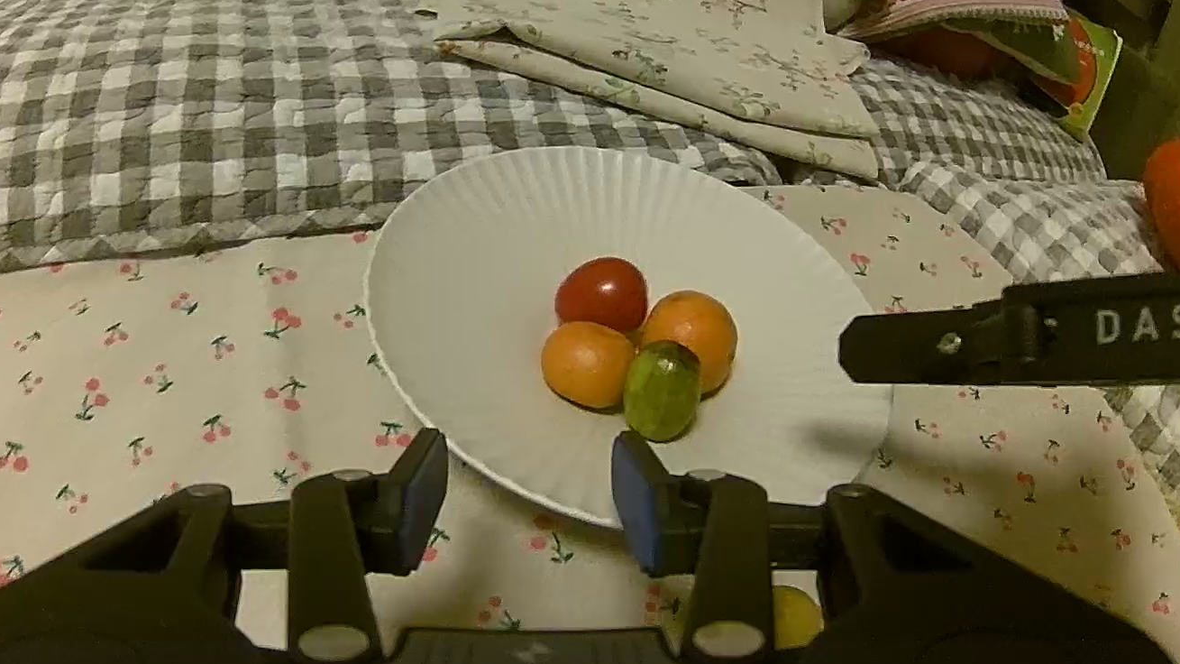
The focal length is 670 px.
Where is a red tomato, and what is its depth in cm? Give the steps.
Pixel: (600, 292)
Edge pixels: (559, 286), (647, 299)
Size in the image = sqrt((647 - 559)^2 + (299 - 286)^2) = 89 px
True size: about 3.6 cm
Distance = focal length * true size / size in the image = 670 * 3.6 / 89 = 27.1 cm
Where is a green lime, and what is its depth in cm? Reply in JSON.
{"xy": [662, 391], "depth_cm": 22.5}
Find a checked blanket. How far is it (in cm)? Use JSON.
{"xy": [89, 87], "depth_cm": 27.9}
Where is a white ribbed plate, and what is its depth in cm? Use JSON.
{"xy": [504, 223], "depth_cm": 30.4}
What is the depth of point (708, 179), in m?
0.330
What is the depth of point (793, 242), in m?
0.309
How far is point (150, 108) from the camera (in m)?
0.284
